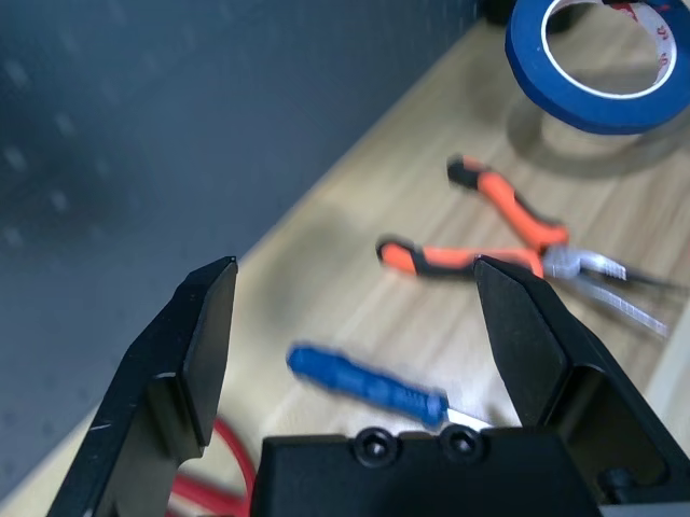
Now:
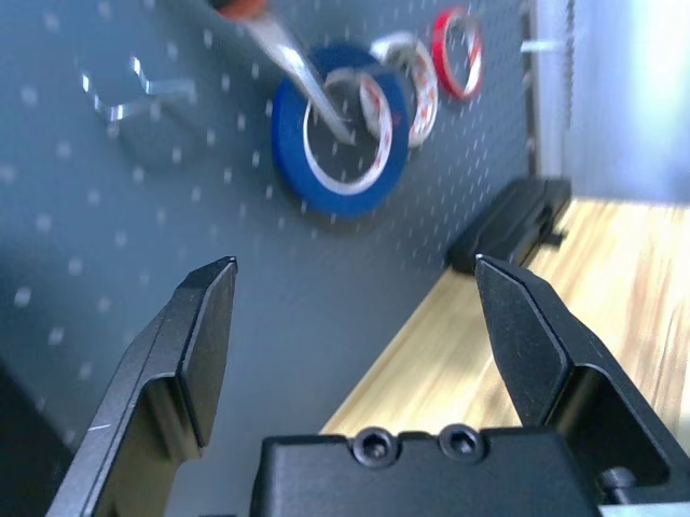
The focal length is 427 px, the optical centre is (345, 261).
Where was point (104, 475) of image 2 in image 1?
on the gripper
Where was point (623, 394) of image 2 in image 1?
on the gripper
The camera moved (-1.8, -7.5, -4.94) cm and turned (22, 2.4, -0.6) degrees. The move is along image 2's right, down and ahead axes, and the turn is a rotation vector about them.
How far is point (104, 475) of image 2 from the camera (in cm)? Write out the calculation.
In image 1: it moves with the camera, so can't triangulate
Estimated depth: about 6.1 cm
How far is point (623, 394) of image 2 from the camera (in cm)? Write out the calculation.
In image 1: it moves with the camera, so can't triangulate
Estimated depth: about 7.5 cm
